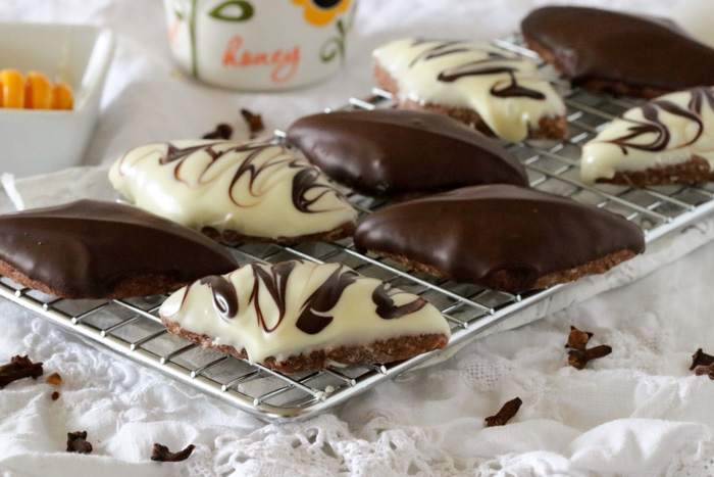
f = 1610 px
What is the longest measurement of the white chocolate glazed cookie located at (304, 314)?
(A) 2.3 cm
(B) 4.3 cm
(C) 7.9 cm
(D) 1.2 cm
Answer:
C
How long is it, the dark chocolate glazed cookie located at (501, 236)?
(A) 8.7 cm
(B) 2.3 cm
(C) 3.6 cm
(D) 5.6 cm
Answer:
A
